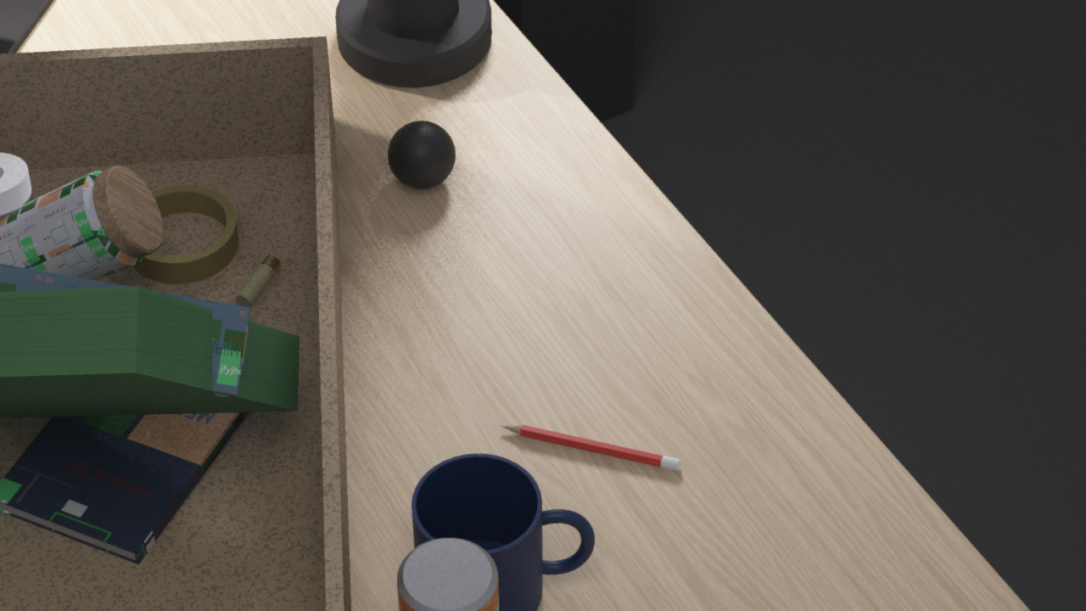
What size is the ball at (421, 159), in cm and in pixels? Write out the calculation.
Real span ≈ 5.6 cm
Endpoints: (421, 120), (421, 188)
Span in the image = 188 − 120 = 68 px
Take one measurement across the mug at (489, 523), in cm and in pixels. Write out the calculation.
Real span ≈ 12.0 cm
Endpoints: (424, 475), (558, 574)
Span in the image = √((558 − 424)² + (574 − 475)²) = 167 px
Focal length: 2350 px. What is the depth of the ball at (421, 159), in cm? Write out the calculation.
Depth = focal length × real span / span in the image = 2350 × 5.6 / 68 = 193.5 cm
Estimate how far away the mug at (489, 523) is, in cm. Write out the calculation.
Depth = focal length × real span / span in the image = 2350 × 12.0 / 167 = 168.9 cm
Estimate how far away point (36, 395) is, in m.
1.61
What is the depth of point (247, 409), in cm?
169.7
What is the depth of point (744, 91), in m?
3.27
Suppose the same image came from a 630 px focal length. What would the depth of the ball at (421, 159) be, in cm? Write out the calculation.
Depth = focal length × real span / span in the image = 630 × 5.6 / 68 = 51.9 cm
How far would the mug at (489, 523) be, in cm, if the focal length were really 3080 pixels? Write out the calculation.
Depth = focal length × real span / span in the image = 3080 × 12.0 / 167 = 221.3 cm
